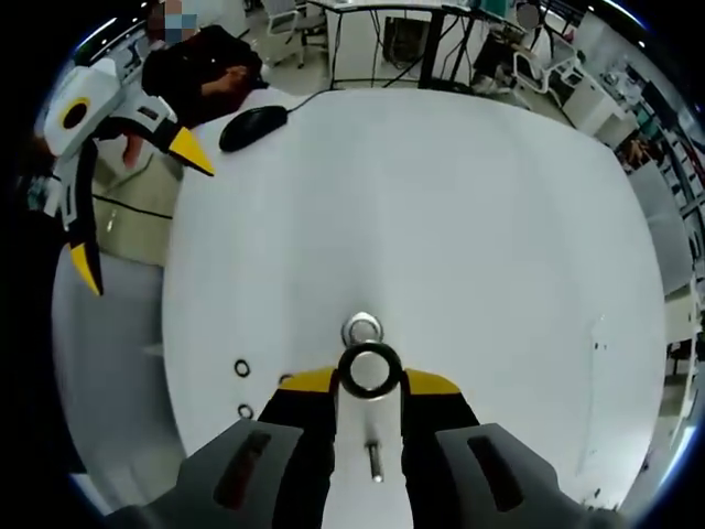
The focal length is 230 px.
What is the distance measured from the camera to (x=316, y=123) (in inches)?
11.07

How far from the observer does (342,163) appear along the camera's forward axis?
260 millimetres

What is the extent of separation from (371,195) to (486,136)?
227 mm

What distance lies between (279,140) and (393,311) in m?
0.27

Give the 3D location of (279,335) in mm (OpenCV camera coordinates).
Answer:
(-77, 63, 206)

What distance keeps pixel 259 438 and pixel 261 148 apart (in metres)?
0.33

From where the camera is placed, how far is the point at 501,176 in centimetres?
26.1

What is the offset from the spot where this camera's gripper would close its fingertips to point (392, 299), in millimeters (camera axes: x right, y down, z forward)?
(26, -34, 91)

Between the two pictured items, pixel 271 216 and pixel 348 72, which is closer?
pixel 271 216

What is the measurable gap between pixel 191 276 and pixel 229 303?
0.225ft

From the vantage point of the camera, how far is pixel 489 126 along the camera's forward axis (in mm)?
292

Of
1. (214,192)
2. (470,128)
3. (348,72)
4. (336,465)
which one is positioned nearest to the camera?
(336,465)

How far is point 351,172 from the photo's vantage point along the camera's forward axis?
0.26 meters

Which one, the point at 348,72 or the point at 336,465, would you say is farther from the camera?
the point at 348,72

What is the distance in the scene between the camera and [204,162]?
0.467 feet

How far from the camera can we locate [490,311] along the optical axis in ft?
0.70

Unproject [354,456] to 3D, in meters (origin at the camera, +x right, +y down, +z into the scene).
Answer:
(-0.006, 0.181, 0.172)

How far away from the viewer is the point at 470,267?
0.739ft

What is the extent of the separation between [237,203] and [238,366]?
18.5 centimetres

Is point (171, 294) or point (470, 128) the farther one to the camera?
point (470, 128)

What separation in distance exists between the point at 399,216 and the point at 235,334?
0.21 m

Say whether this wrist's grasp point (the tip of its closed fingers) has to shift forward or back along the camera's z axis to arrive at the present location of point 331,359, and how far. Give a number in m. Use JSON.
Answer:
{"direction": "forward", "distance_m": 0.075}

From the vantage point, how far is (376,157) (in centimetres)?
26.3

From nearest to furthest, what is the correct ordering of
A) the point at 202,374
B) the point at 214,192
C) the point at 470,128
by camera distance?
the point at 202,374, the point at 214,192, the point at 470,128

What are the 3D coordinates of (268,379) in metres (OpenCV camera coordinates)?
(-0.088, 0.105, 0.193)

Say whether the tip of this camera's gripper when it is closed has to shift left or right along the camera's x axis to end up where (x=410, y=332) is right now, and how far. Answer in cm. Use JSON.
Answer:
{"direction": "right", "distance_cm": 4.2}

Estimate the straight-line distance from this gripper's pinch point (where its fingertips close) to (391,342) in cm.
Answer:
8.3
